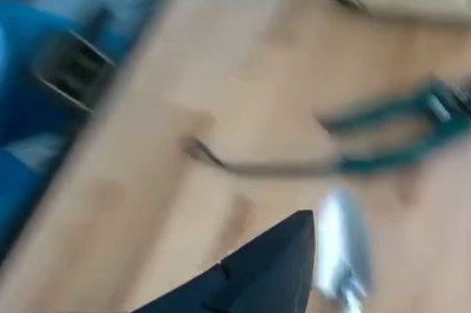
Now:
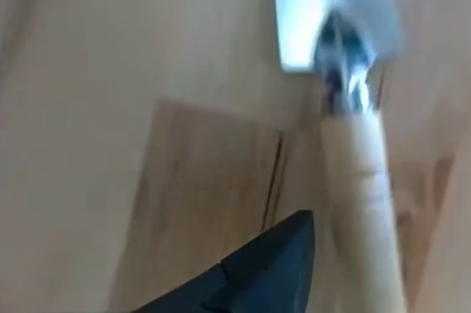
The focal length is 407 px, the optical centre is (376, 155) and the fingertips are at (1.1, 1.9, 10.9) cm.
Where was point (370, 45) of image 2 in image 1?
[362, 283]
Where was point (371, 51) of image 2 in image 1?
[363, 286]
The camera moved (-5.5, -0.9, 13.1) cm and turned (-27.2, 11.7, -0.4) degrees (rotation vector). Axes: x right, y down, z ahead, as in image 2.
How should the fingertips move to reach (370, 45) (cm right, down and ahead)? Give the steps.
Match in image 1: (362, 283)
Lens distortion: small
Corrected for the turn = (362, 283) rotated by (27.2, -11.7, 0.4) degrees = (277, 85)
Parallax in x = 277 − 370 = -93 px
Pixels from centre = 277 − 376 = -99 px
Depth = (focal length × move right − pixels from centre × move ahead) / parallax = (407 × (-5.5) − (-99) × 13.1) / (-93) = (-2238.5 − (-1296.9)) / (-93) = -941.6 / (-93) = 10.1 cm
Right of the camera = (x − centre x) × depth / focal length = (370 − 376) × 10.1 / 407 = -0.1 cm
Down from the camera = (y − centre y) × depth / focal length = (45 − 155) × 10.1 / 407 = -2.7 cm
Offset = (right, down, depth) − fingertips = (-0.1, -2.7, 10.1) − (1.1, 1.9, 10.9) = (-1.2, -4.6, -0.8) cm
Between the fingers? no
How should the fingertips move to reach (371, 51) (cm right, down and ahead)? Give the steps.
Match in image 1: (363, 286)
Lens distortion: small
Corrected for the turn = (363, 286) rotated by (27.2, -11.7, 0.4) degrees = (278, 88)
Parallax in x = 278 − 371 = -93 px
Pixels from centre = 278 − 376 = -98 px
Depth = (focal length × move right − pixels from centre × move ahead) / parallax = (407 × (-5.5) − (-98) × 13.1) / (-93) = (-2238.5 − (-1283.8)) / (-93) = -954.7 / (-93) = 10.3 cm
Right of the camera = (x − centre x) × depth / focal length = (371 − 376) × 10.3 / 407 = -0.1 cm
Down from the camera = (y − centre y) × depth / focal length = (51 − 155) × 10.3 / 407 = -2.6 cm
Offset = (right, down, depth) − fingertips = (-0.1, -2.6, 10.3) − (1.1, 1.9, 10.9) = (-1.2, -4.5, -0.6) cm
Between the fingers? no
